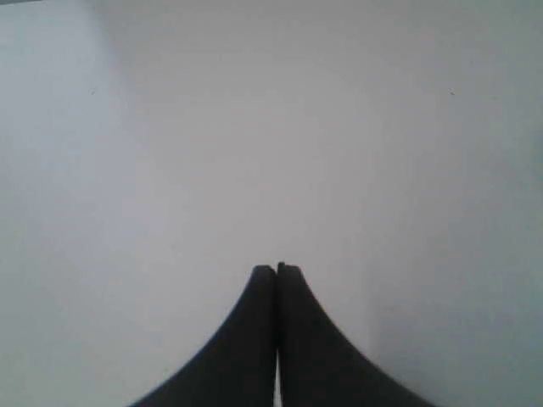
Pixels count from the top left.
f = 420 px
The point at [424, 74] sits 16.2 inches from the camera.
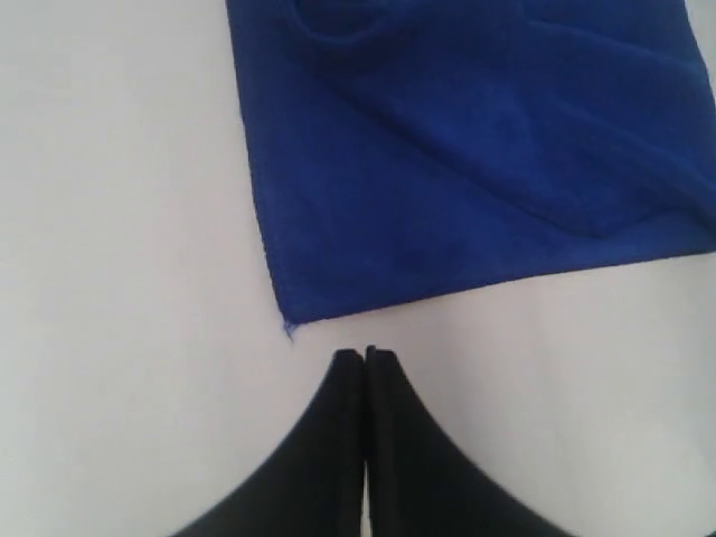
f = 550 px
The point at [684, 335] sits 14.1 inches from the camera.
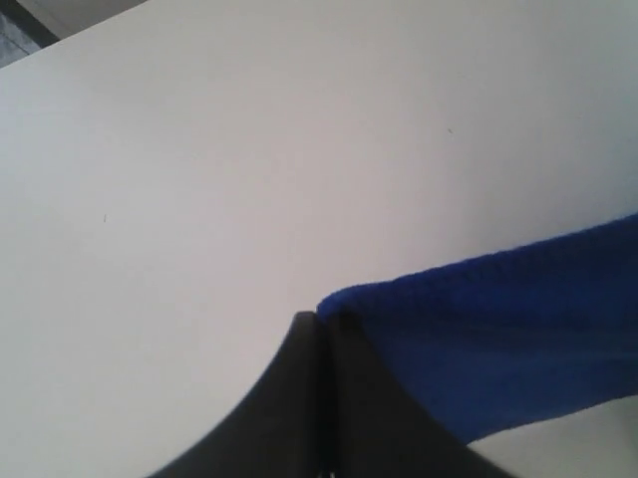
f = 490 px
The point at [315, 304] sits 16.9 inches from the camera.
